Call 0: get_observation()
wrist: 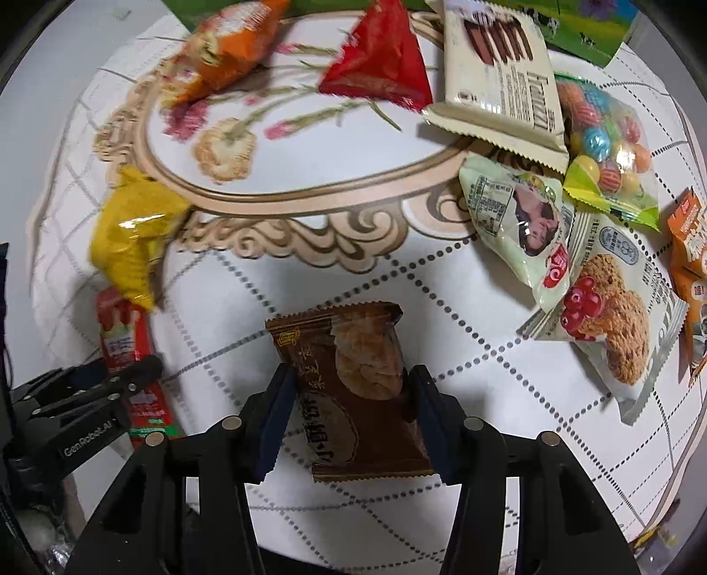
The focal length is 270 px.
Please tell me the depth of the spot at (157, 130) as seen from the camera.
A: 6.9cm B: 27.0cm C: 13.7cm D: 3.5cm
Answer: C: 13.7cm
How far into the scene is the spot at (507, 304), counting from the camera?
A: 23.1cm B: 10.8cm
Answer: B: 10.8cm
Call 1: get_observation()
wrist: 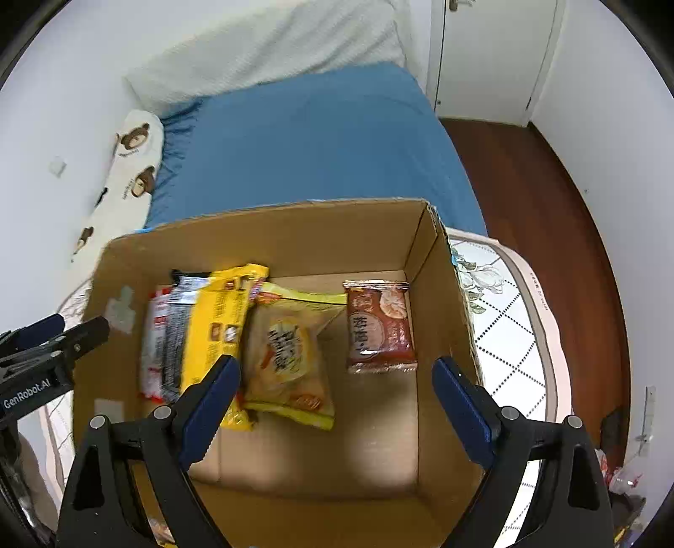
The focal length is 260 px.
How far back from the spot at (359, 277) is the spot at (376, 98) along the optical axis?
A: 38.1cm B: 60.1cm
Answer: B: 60.1cm
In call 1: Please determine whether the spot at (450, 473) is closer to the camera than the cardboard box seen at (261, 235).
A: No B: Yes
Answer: B: Yes
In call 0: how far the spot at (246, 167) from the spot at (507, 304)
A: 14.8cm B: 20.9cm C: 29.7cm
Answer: A: 14.8cm
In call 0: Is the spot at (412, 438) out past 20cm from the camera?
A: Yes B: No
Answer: B: No
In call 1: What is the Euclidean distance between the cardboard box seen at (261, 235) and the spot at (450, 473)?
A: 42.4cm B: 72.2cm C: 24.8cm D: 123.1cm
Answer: C: 24.8cm
